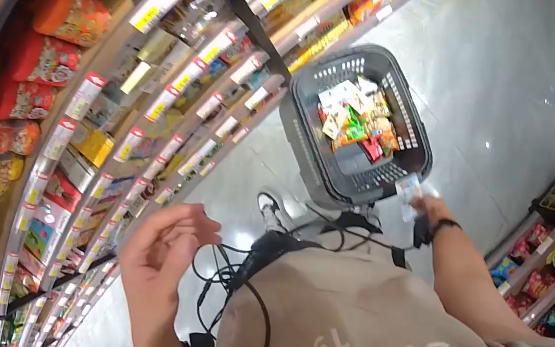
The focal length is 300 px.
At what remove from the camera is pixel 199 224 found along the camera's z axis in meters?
0.27

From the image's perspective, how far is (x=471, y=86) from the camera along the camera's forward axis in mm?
1309

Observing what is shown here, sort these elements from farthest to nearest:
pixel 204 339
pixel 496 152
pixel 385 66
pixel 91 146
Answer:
pixel 496 152, pixel 385 66, pixel 91 146, pixel 204 339

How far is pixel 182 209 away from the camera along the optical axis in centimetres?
24.4

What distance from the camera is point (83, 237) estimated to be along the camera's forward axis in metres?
0.99

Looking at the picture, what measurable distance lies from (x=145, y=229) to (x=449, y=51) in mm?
1643

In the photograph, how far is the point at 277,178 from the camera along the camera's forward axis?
1475mm

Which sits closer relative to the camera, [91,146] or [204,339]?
[204,339]

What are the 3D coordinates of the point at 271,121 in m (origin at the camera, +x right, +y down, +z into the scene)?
(-0.031, -0.257, 1.466)

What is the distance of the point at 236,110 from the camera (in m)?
1.15

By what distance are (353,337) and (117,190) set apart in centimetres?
89.9

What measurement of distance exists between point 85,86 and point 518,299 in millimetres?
1603

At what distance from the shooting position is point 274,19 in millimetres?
855

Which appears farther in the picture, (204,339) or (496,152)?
(496,152)

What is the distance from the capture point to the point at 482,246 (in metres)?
1.28

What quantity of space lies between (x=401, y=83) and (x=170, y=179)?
98.3cm

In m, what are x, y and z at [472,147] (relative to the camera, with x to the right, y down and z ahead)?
(1.011, -0.159, 1.343)

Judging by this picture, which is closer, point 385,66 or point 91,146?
point 91,146

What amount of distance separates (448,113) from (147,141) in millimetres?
1382

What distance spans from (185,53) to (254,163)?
874mm

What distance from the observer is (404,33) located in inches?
52.72

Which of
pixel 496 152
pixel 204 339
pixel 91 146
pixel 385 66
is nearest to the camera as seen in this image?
pixel 204 339

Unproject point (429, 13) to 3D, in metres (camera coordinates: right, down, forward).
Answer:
(0.770, -0.870, 1.286)
